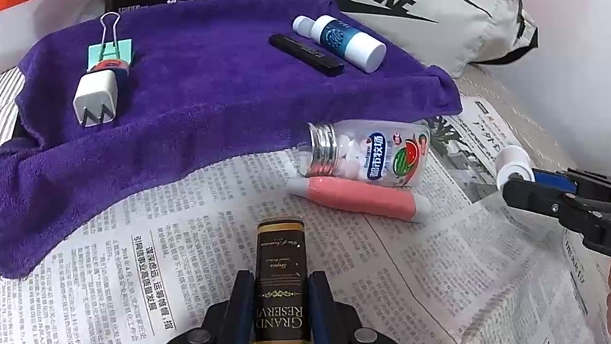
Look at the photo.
In an upside-down mirrored copy of this picture, flipped only top to bottom, which half holds the part of the purple towel at column 208, row 94: right or left?
=> left
Suppose a sound pulse were emitted from the camera. Which would it hit sooner, the pink tube or the blue-labelled white bottle at column 339, row 38?
=> the pink tube
